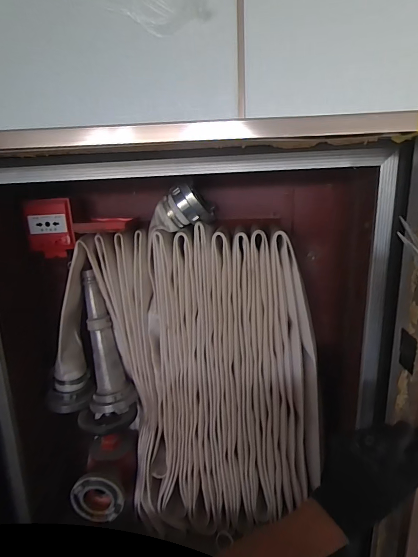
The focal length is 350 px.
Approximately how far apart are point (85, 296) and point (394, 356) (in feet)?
1.867

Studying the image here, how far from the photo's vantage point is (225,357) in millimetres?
670

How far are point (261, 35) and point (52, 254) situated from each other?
545mm

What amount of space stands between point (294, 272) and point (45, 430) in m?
0.565

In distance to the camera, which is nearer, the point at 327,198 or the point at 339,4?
the point at 339,4

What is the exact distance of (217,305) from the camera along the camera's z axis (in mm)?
650

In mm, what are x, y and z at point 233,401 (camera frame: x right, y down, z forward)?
(48, 246, 691)

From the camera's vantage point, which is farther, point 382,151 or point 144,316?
point 144,316

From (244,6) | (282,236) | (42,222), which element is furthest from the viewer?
(42,222)

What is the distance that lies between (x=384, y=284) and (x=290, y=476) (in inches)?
17.69

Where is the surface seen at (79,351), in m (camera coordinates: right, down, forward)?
(-0.268, 0.150, 0.713)

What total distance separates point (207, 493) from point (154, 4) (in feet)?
2.639

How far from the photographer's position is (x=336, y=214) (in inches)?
26.85

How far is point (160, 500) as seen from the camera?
716 mm

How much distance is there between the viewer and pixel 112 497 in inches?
25.13

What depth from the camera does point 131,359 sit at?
0.687 meters

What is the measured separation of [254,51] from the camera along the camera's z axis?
12.89 inches

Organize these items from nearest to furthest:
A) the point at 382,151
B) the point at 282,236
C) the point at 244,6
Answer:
the point at 244,6 < the point at 382,151 < the point at 282,236

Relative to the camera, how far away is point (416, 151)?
41.7 cm

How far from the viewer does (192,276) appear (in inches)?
24.97

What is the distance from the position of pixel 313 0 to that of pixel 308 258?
45.5cm

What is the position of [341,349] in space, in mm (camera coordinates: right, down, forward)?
(266, 144, 696)

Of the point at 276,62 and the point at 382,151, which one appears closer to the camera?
the point at 276,62
